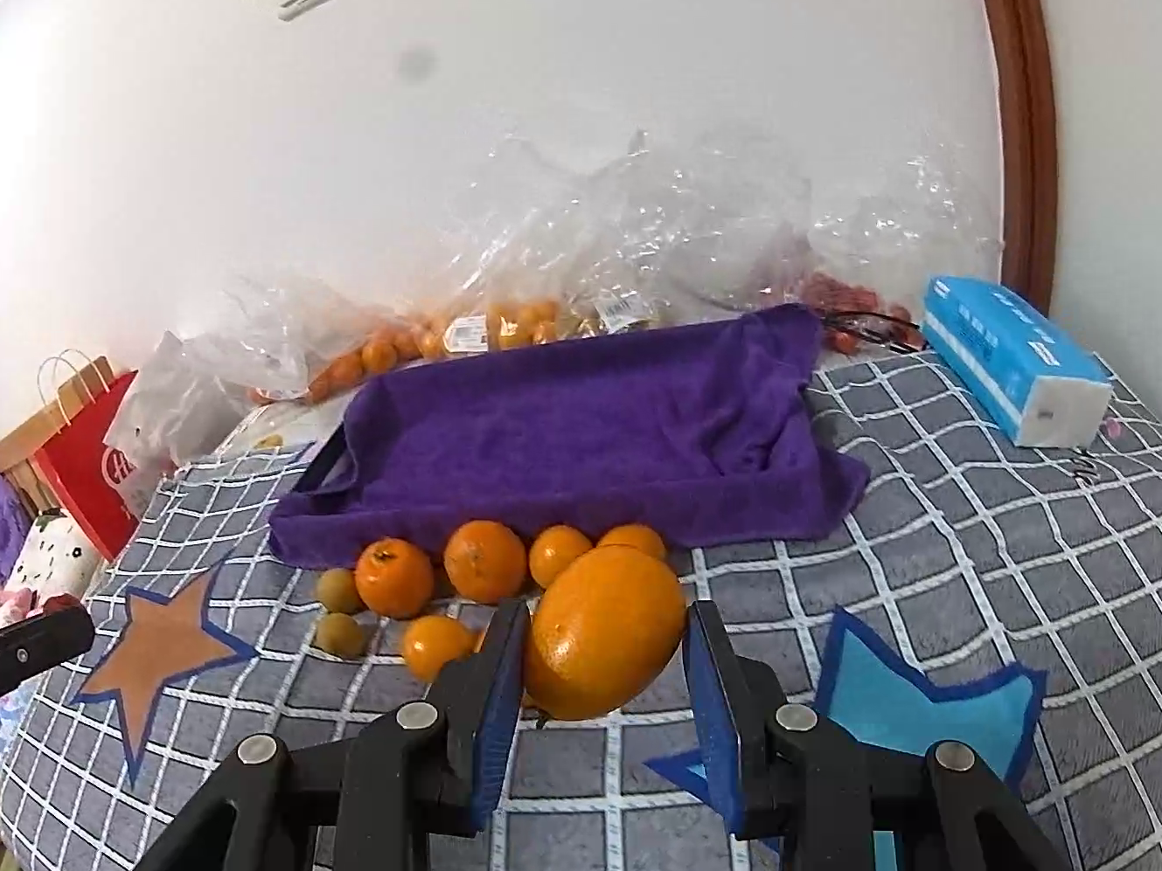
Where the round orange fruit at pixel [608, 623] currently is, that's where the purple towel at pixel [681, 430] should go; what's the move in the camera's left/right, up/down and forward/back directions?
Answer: 1.9 in to the left, 2.4 in down, 9.5 in back
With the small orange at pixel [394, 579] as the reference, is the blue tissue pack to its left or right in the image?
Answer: right
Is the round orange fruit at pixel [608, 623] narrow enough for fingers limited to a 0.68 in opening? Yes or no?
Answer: no
